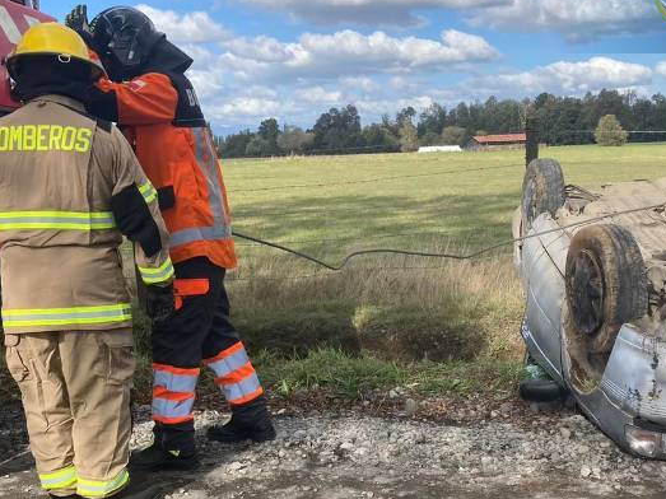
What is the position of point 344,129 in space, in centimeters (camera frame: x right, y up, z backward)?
(56, 562, -3654)

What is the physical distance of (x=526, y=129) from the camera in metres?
7.56

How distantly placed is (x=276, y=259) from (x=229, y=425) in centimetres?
469

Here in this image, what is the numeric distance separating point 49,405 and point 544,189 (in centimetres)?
316

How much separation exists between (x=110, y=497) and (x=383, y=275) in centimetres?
411

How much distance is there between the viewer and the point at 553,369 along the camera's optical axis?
4.04 m

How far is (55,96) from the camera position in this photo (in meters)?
3.19

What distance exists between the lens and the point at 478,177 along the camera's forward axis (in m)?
28.4

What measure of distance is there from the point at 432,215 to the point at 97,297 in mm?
14671

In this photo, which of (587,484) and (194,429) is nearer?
(587,484)

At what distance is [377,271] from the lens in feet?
23.3

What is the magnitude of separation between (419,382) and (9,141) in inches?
109

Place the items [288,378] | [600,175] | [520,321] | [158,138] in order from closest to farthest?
[158,138]
[288,378]
[520,321]
[600,175]

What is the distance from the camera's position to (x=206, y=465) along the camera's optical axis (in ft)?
12.1

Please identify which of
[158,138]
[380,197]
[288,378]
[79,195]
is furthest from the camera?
[380,197]

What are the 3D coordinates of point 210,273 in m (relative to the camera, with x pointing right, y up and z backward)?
(-0.57, -0.11, -3.75)

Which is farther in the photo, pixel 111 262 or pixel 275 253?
pixel 275 253

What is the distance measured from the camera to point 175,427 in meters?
3.65

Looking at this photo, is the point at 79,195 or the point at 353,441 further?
the point at 353,441

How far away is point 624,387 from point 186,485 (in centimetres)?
190

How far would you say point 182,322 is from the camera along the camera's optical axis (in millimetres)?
3692

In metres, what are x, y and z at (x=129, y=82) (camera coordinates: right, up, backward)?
(-0.91, 0.75, -3.57)

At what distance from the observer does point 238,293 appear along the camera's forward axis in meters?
7.01
